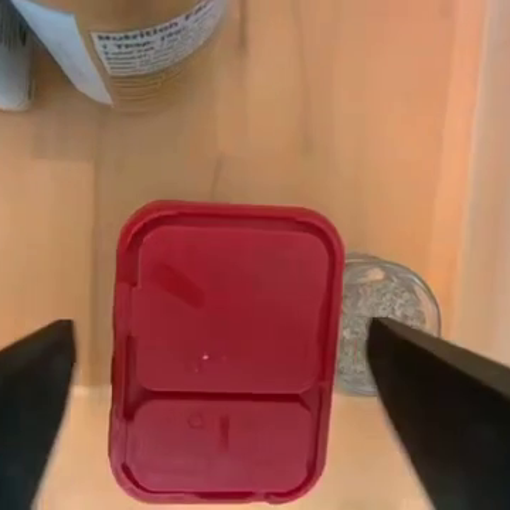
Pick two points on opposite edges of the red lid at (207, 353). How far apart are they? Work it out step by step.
Physical size ≈ 4.5 cm
Edge pixels: (115, 350), (334, 359)
Size in the image = √((334 − 115)² + (359 − 350)²) = 219 px
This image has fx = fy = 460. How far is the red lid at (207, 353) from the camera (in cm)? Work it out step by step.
Depth = focal length × physical size ÷ size in the image = 460 × 4.5 ÷ 219 = 9.5 cm
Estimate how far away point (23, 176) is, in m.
0.169
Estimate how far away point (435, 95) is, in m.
0.174
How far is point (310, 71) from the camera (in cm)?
17.1
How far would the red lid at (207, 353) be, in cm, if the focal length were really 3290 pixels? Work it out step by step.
Depth = focal length × physical size ÷ size in the image = 3290 × 4.5 ÷ 219 = 67.6 cm
